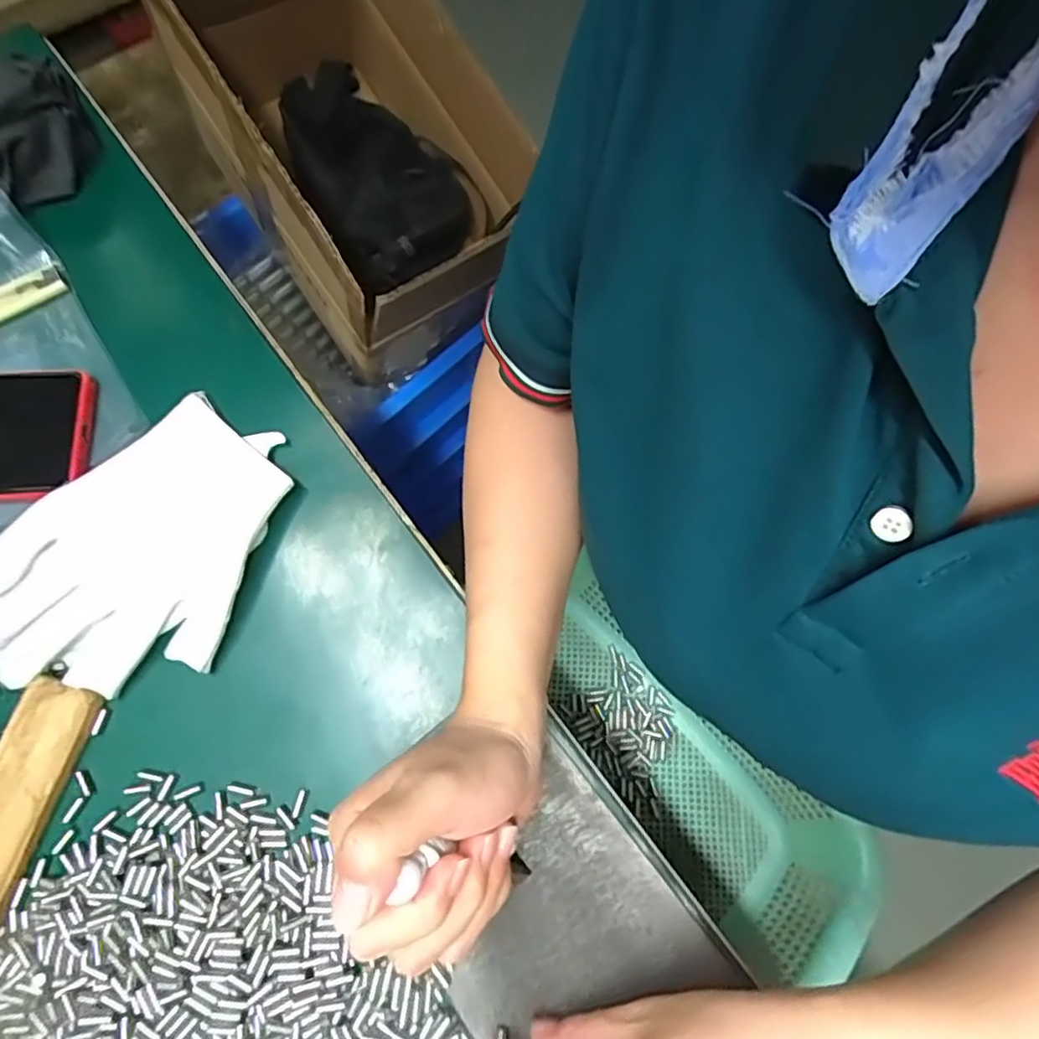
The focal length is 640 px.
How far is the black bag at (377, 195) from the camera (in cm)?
64.6
